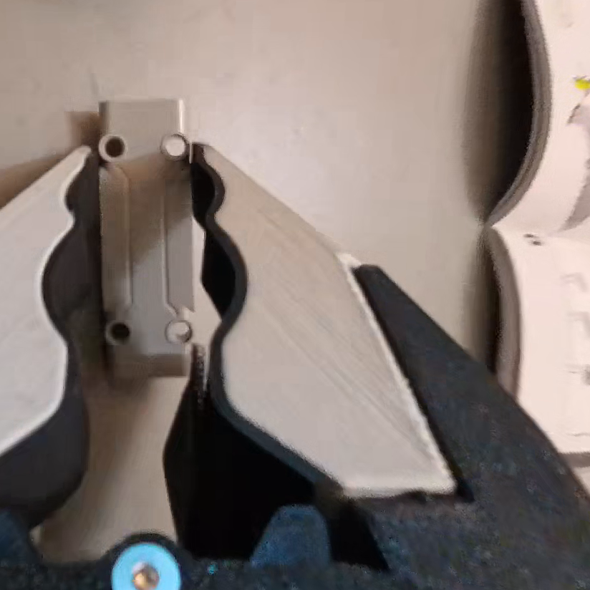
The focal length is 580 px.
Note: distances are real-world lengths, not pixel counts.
**Can you measure the spot at (317, 507) to the spot at (364, 244)?**
Roughly 0.137 m.

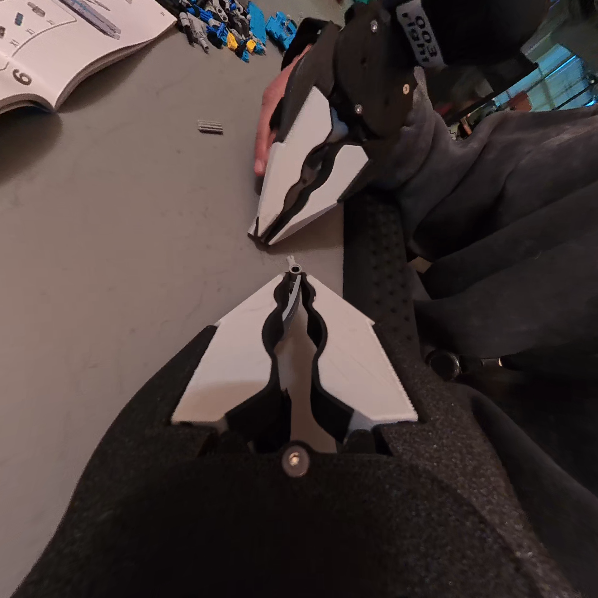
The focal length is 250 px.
**Can you measure the spot at (520, 217) to the spot at (473, 102)?**
Roughly 1.111 m.

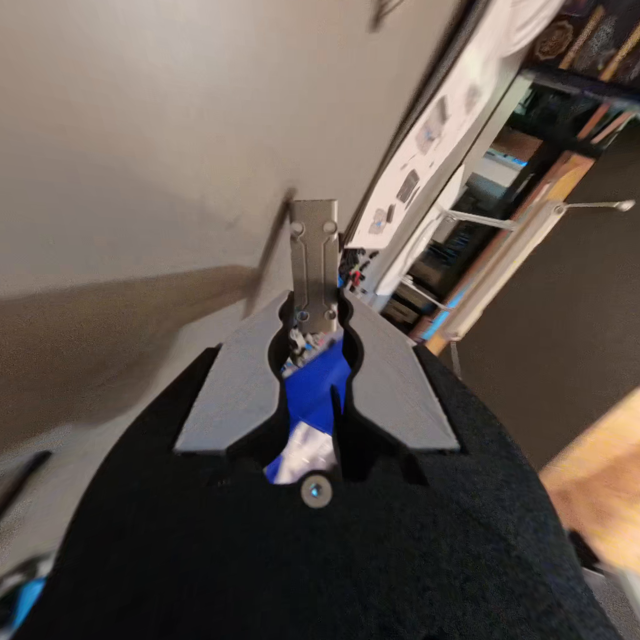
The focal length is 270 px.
**Can you measure the spot at (452, 401) to the spot at (288, 250)?**
Roughly 0.116 m.

